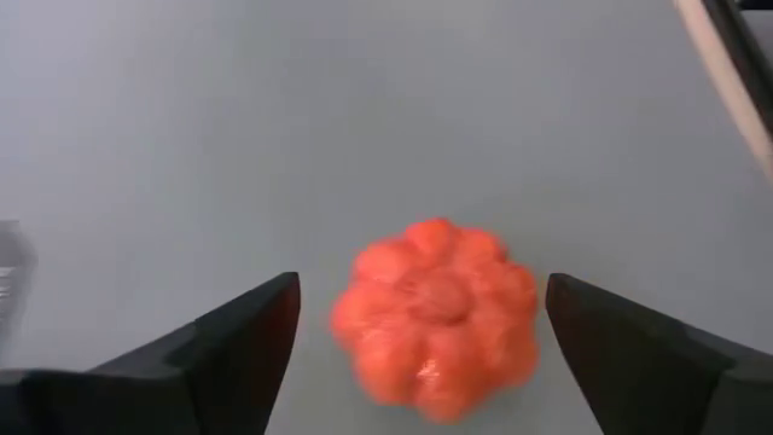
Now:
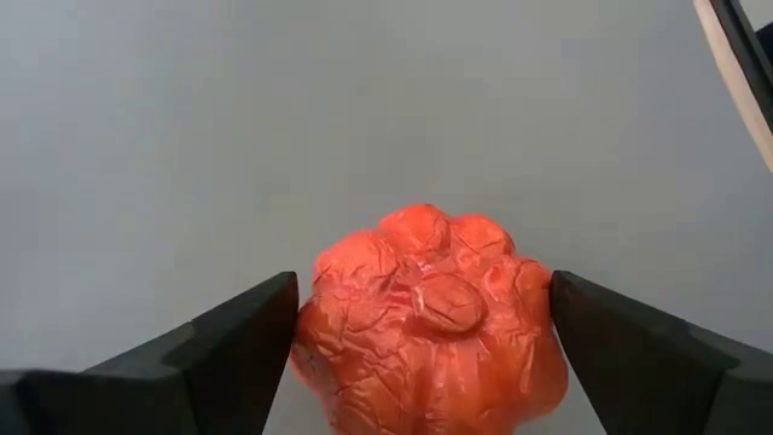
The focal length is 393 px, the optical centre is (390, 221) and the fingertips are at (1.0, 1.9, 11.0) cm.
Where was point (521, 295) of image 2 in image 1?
[504, 293]
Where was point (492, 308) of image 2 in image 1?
[478, 303]
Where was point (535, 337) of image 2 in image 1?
[512, 326]
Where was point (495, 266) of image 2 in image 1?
[486, 270]
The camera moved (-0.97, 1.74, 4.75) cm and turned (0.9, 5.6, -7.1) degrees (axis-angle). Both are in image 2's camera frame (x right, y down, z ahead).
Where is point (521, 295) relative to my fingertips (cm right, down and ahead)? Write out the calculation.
Same point in image 1: (504, 293)
Lens distortion: small
Corrected for the turn = (504, 293) rotated by (-0.9, -5.6, 7.1) degrees = (454, 309)
Parallax in x = 454 - 521 = -67 px
Pixels from centre = 454 - 390 = 64 px
Depth = (focal length × move right - pixels from centre × move ahead) / parallax = (393 × (-0.97) - 64 × 4.75) / (-67) = (-381.21 - 304) / (-67) = -685.21 / (-67) = 10.2 cm
Right of the camera = (x - centre x) × depth / focal length = (521 - 390) × 10.2 / 393 = 3.4 cm
Down from the camera = (y - centre y) × depth / focal length = (295 - 221) × 10.2 / 393 = 1.9 cm
Offset = (right, down, depth) - fingertips = (3.4, 1.9, 10.2) - (1.0, 1.9, 11.0) = (2.4, 0.0, -0.8) cm
Between the fingers? maybe
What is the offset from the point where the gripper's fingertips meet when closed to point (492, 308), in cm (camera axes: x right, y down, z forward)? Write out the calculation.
Same point in image 1: (478, 303)
Lens distortion: small
Corrected for the turn = (478, 303) rotated by (-0.9, -5.6, 7.1) degrees = (428, 316)
Parallax in x = 428 - 492 = -64 px
Pixels from centre = 428 - 390 = 38 px
Depth = (focal length × move right - pixels from centre × move ahead) / parallax = (393 × (-0.97) - 38 × 4.75) / (-64) = (-381.21 - 180.5) / (-64) = -561.71 / (-64) = 8.8 cm
Right of the camera = (x - centre x) × depth / focal length = (492 - 390) × 8.8 / 393 = 2.3 cm
Down from the camera = (y - centre y) × depth / focal length = (308 - 221) × 8.8 / 393 = 1.9 cm
Offset = (right, down, depth) - fingertips = (2.3, 1.9, 8.8) - (1.0, 1.9, 11.0) = (1.3, 0.0, -2.2) cm
Between the fingers? yes
